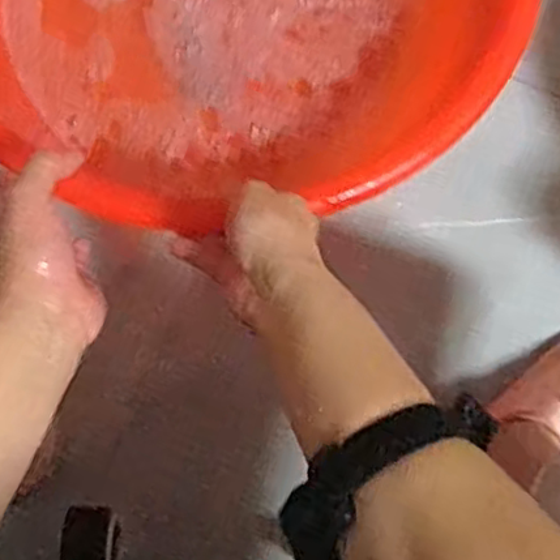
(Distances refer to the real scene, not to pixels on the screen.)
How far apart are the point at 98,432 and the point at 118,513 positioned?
6.8 cm

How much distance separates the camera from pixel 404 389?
0.370m

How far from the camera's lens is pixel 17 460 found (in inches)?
14.90

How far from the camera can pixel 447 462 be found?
331mm

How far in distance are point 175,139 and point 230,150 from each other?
51 millimetres

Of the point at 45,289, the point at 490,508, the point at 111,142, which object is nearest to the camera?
the point at 490,508

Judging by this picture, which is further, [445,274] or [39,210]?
[445,274]

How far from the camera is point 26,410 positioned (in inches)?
15.09

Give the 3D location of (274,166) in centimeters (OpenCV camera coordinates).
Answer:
(-0.5, -10.2, 68.5)

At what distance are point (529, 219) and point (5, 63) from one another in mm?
498

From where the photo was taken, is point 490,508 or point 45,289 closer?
point 490,508

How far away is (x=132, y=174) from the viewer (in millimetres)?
674

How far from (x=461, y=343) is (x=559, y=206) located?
0.155m

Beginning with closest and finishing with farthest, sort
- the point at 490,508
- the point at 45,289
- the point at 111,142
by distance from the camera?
the point at 490,508 < the point at 45,289 < the point at 111,142

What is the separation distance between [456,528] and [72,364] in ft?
0.668

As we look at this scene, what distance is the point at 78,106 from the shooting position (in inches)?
26.63

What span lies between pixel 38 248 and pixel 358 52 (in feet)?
1.339

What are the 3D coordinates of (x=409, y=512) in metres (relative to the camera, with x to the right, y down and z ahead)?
(0.050, 0.088, 0.325)

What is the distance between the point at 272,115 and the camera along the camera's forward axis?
0.693 meters

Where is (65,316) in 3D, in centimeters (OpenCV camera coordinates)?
(-11.2, 1.8, 40.5)

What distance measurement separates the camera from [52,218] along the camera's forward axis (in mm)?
420

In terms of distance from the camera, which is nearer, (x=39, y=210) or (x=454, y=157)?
(x=39, y=210)

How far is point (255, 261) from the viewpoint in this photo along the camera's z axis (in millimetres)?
431
